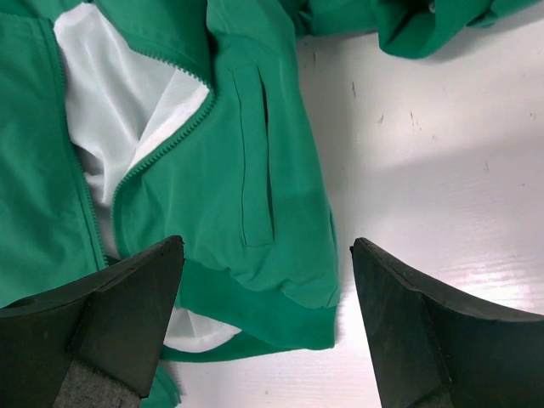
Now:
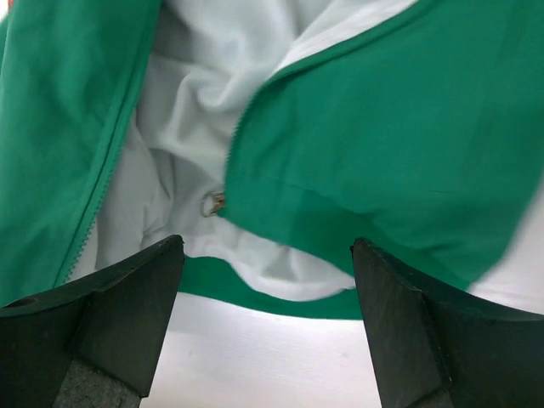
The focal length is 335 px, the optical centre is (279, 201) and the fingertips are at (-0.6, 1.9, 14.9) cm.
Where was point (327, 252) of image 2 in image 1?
[207, 308]
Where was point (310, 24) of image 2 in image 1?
[145, 127]
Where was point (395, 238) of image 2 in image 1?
[248, 285]
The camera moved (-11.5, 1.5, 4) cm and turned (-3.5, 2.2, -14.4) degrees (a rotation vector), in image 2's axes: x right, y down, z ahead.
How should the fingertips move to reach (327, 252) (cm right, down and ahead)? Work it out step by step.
Same point in image 1: (207, 308)
Lens distortion: small
With the camera's turn undone = (207, 308) rotated by (3.5, -2.2, 14.4) degrees = (173, 264)
Parallax in x = 173 - 327 = -154 px
Pixels from centre = 173 - 279 = -106 px
Depth = (focal length * move right - pixels from centre * move ahead) / parallax = (335 * (-11.5) - (-106) * 4) / (-154) = (-3852.5 - (-424)) / (-154) = -3428.5 / (-154) = 22.3 cm
Right of the camera = (x - centre x) * depth / focal length = (327 - 279) * 22.3 / 335 = 3.2 cm
Down from the camera = (y - centre y) * depth / focal length = (252 - 201) * 22.3 / 335 = 3.4 cm
Offset = (right, down, depth) - fingertips = (3.2, 3.4, 22.3) - (-0.6, 1.9, 14.9) = (3.8, 1.5, 7.4) cm
Is that point where the fingertips would close? no
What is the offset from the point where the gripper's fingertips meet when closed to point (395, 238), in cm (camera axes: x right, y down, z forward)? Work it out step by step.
Same point in image 1: (248, 285)
Lens distortion: small
With the camera's turn undone = (248, 285) rotated by (3.5, -2.2, 14.4) degrees = (218, 252)
Parallax in x = 218 - 395 = -177 px
Pixels from centre = 218 - 279 = -61 px
Depth = (focal length * move right - pixels from centre * move ahead) / parallax = (335 * (-11.5) - (-61) * 4) / (-177) = (-3852.5 - (-244)) / (-177) = -3608.5 / (-177) = 20.4 cm
Right of the camera = (x - centre x) * depth / focal length = (395 - 279) * 20.4 / 335 = 7.1 cm
Down from the camera = (y - centre y) * depth / focal length = (238 - 201) * 20.4 / 335 = 2.3 cm
Offset = (right, down, depth) - fingertips = (7.1, 2.3, 20.4) - (-0.6, 1.9, 14.9) = (7.7, 0.4, 5.5) cm
Is that point where the fingertips would close? no
